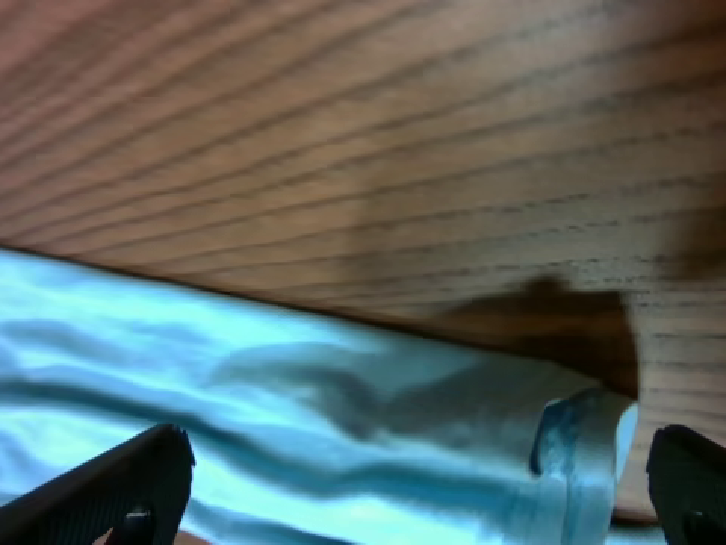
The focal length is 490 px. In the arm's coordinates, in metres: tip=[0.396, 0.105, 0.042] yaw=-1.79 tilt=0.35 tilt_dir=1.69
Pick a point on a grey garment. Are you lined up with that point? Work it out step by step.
Grey garment: pixel (360, 424)
Where the gripper would land: (479, 308)
Offset right in the picture ~ -0.029 m
Offset up in the picture ~ -0.036 m
Picture right, in the arm's axes = (cos(yaw), sin(yaw)) = (cos(-1.79), sin(-1.79)) = (-0.217, -0.976)
Picture up, in the arm's axes = (-sin(yaw), cos(yaw)) = (0.976, -0.217)
Move = offset right * picture right + offset up * picture up = -0.029 * (-0.217, -0.976) + (-0.036) * (0.976, -0.217) = (-0.029, 0.036) m
New position = tip + move = (0.396, 0.105) + (-0.029, 0.036) = (0.367, 0.141) m
Length of the move = sqrt((-0.029)**2 + 0.036**2) = 0.046 m
Lined up (within 0.02 m)? 0.046 >= 0.02, so no
